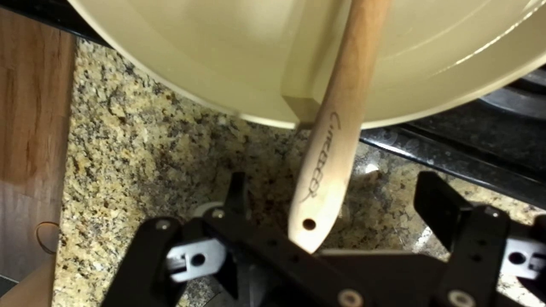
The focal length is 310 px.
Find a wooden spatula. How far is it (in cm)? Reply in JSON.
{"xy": [329, 158], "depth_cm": 13.0}
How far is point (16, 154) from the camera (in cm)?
139.2
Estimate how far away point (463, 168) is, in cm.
20.5
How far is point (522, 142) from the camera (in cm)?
20.1
